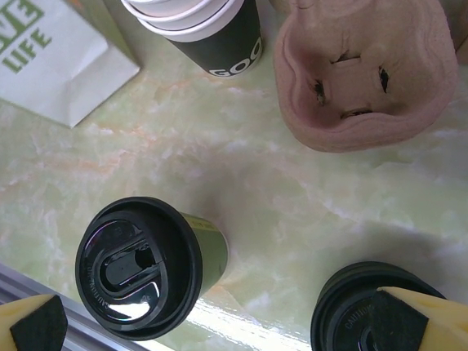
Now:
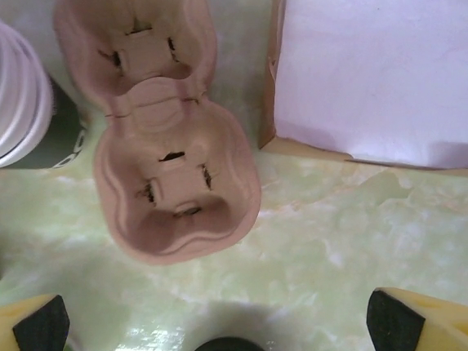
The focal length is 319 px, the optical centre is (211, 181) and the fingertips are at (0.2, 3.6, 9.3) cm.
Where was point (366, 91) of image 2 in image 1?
out of view
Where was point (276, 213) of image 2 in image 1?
[462, 134]
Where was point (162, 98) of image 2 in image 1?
out of view
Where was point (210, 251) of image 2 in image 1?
[386, 133]
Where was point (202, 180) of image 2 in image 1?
[376, 82]
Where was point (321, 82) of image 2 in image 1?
out of view
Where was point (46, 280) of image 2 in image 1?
[207, 177]
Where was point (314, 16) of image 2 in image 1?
out of view
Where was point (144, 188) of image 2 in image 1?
[315, 86]
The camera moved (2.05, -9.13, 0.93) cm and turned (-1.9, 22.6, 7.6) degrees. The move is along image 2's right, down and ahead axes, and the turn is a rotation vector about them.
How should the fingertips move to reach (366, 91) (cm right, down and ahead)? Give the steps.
Same point in image 1: out of view, so can't triangulate
Depth ~ 26.5 cm
Right of the camera ~ 13.0 cm
Down from the camera ~ -7.6 cm
Offset = (right, down, depth) - fingertips = (13.0, -7.6, 26.5) - (0.2, 3.6, 9.3) = (12.8, -11.2, 17.2) cm
Between the fingers? no
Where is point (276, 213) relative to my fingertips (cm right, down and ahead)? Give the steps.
Same point in image 1: (462, 134)
Lens distortion: small
Corrected for the turn = (462, 134) rotated by (1.9, -22.6, -7.6) degrees = (294, 113)
Parallax in y = 113 - 213 = -100 px
Pixels from centre = 113 - 181 = -68 px
Depth = (focal length * move down - pixels from centre * move ahead) / parallax = (319 * (-9.13) - (-68) * 0.93) / (-100) = (-2912.47 - (-63.24)) / (-100) = -2849.23 / (-100) = 28.5 cm
Right of the camera = (x - centre x) * depth / focal length = (276 - 211) * 28.5 / 319 = 5.8 cm
Down from the camera = (y - centre y) * depth / focal length = (213 - 181) * 28.5 / 319 = 2.9 cm
Offset = (right, down, depth) - fingertips = (5.8, 2.9, 28.5) - (0.2, 3.6, 9.3) = (5.6, -0.7, 19.2) cm
Between the fingers? no
